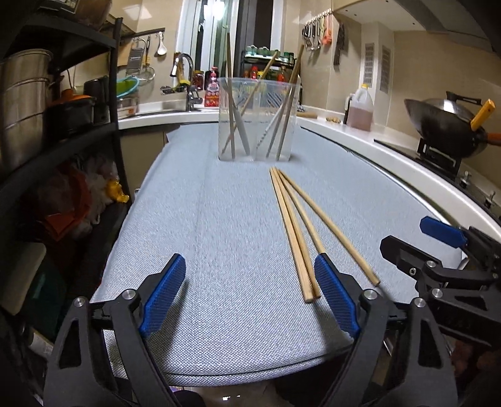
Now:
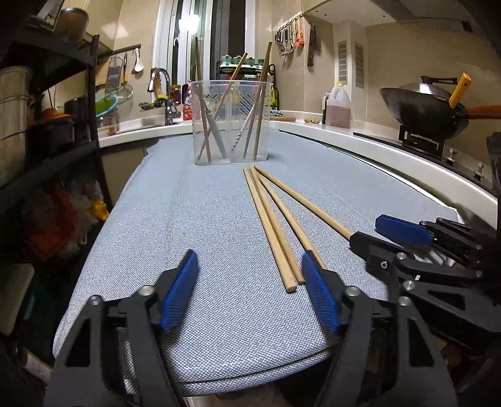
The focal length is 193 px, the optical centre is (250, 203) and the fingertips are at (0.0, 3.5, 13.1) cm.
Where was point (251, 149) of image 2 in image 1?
[275, 149]
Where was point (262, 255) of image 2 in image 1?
[284, 264]
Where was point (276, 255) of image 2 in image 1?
[298, 265]
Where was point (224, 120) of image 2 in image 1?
[252, 111]
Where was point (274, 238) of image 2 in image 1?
[297, 248]
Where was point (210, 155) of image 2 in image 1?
[234, 151]
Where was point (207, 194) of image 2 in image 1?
[232, 195]
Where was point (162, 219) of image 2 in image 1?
[190, 219]
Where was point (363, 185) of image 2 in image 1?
[378, 199]
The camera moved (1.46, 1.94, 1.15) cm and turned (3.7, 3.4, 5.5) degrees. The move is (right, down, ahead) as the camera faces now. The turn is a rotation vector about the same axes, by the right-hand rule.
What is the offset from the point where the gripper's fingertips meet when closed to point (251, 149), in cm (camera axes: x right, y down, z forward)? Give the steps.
Match in image 1: (275, 149)
Lens distortion: too large to triangulate
Depth ≈ 35.3 cm
Right of the camera ≈ 0.1 cm
Down from the camera ≈ -10.2 cm
Offset = (right, down, depth) - fingertips = (0.1, -10.2, 35.3) - (0.0, 3.5, 13.1) = (0.1, -13.7, 22.2) cm
Would the fingertips close on that exact spot? no
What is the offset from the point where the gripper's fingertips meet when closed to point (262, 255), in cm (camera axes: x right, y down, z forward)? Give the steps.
Match in image 1: (284, 264)
Lens distortion: too large to triangulate
Depth ≈ 13.4 cm
Right of the camera = (x - centre x) * depth / focal length = (262 - 250) * 13.4 / 193 = 0.8 cm
Down from the camera = (y - centre y) * depth / focal length = (255 - 203) * 13.4 / 193 = 3.6 cm
Offset = (right, down, depth) - fingertips = (0.8, 3.6, 13.4) - (0.0, 3.5, 13.1) = (0.8, 0.1, 0.3) cm
Would the fingertips close on that exact spot? yes
